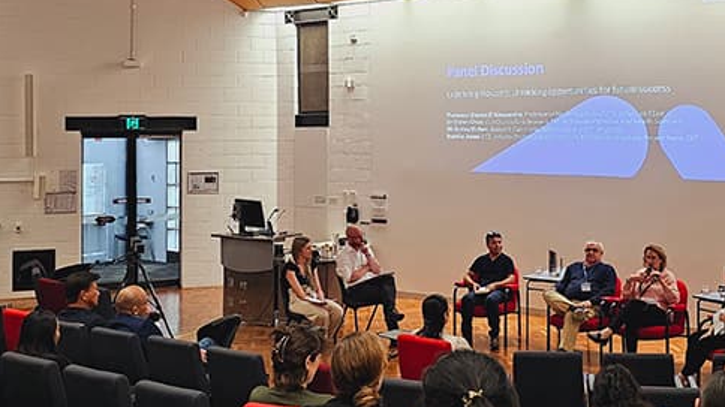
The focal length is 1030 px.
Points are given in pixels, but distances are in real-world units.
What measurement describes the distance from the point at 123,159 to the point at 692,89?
7.26 m

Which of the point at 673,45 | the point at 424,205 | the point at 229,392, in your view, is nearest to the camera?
the point at 229,392

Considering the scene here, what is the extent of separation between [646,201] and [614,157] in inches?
23.0

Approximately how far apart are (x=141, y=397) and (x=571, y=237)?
26.2ft

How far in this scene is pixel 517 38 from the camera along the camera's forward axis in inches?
461

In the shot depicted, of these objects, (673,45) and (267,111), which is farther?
(267,111)

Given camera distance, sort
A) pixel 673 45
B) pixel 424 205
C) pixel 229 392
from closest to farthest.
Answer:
pixel 229 392 < pixel 673 45 < pixel 424 205

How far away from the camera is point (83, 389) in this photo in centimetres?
421

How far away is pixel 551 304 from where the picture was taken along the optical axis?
9386 mm

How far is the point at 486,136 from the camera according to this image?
39.5ft

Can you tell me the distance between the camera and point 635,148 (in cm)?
1081

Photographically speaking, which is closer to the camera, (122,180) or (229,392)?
(229,392)

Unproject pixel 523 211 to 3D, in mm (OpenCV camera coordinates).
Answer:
(1836, 95, 11710)

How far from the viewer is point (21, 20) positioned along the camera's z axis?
12.9 meters

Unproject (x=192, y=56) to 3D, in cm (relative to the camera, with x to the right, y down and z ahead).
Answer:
(-226, -196, 1383)

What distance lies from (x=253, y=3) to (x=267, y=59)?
2.52ft

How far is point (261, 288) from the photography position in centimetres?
1100

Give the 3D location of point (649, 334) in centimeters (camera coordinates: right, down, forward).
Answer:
(243, 111, 866)

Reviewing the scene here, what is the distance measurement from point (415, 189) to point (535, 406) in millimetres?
7510

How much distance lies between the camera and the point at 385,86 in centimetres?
1293

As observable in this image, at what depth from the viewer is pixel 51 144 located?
1305 cm

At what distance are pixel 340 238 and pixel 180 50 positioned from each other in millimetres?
3523
